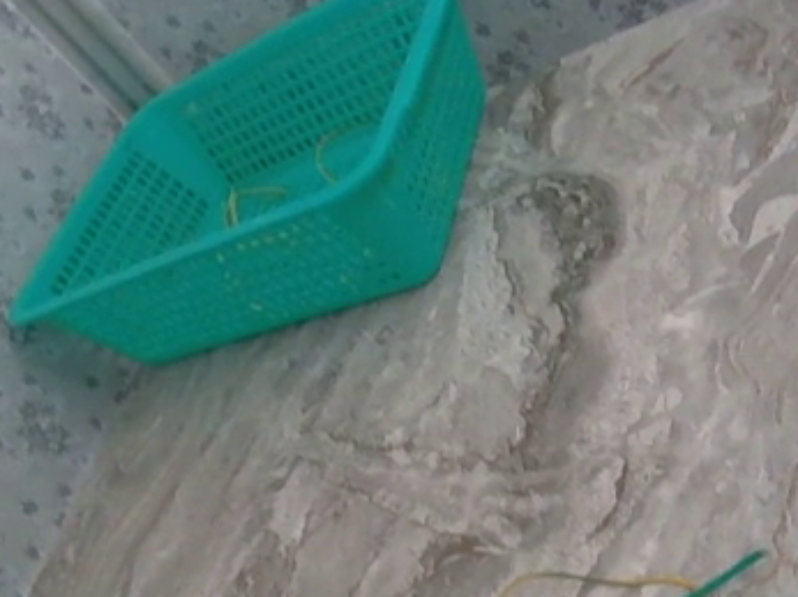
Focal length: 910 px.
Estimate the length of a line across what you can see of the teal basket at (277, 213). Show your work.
Real size ≈ 35.2 cm
Opposite edges: (47, 322), (483, 82)
Size in pixels = √((483 - 47)² + (322 - 82)²) = 498 px
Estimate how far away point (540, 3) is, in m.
0.69
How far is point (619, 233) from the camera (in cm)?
49.0
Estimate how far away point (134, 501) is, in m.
0.61
